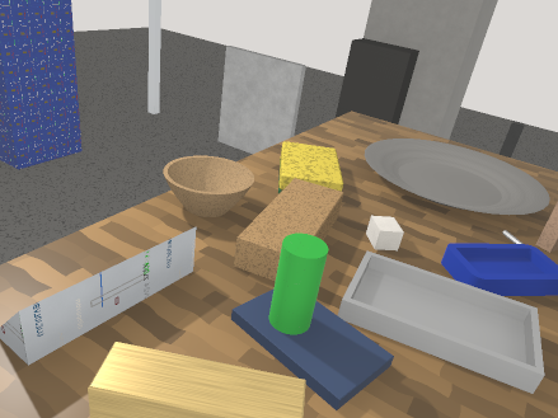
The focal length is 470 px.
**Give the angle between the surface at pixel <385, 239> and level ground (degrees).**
90 deg.

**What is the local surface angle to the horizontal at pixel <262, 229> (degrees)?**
0 deg.

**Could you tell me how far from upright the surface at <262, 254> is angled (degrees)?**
0 deg.

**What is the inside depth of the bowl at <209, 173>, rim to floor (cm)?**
3.3 centimeters.

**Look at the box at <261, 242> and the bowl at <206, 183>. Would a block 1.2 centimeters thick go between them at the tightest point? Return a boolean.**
True

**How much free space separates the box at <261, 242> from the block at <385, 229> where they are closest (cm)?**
3.3 centimeters.

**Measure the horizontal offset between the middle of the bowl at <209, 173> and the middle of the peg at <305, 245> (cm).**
18.2 centimeters.

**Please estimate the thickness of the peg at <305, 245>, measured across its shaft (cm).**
2.9 centimeters.

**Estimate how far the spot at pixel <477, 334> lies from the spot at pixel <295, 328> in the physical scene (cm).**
14.0 centimeters.

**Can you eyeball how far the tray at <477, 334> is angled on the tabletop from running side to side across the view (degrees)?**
23 deg.

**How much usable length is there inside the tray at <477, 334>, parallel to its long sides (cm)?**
12.4 centimeters.

